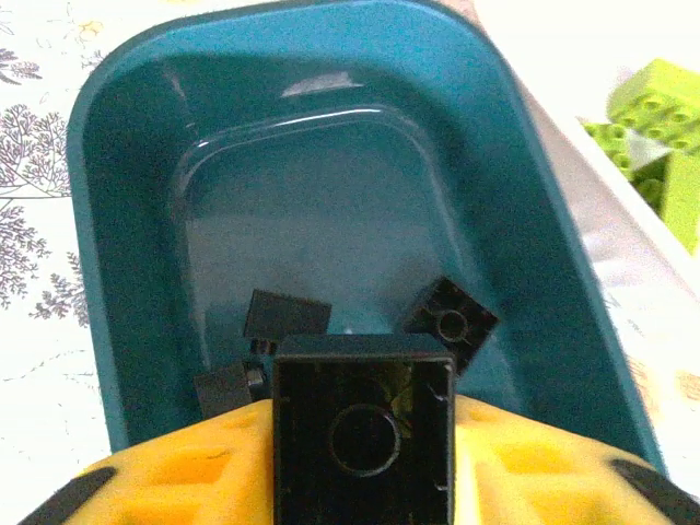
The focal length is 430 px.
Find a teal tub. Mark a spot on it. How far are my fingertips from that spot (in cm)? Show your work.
Where the fingertips would meet: pixel (361, 419), depth ≈ 9.4 cm
Teal tub: pixel (339, 153), depth ≈ 21.6 cm
Ahead = object depth − fingertip depth = 21.6 − 9.4 = 12.2 cm
Right of the fingertips ≈ -0.9 cm
Down from the fingertips ≈ -9.0 cm
Total distance = √(ahead² + right² + down²) = √(12.2² + (-0.9)² + (-9.0)²) = 15.2 cm
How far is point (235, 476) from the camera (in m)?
0.062
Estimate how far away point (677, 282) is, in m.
0.164
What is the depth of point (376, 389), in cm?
8.1
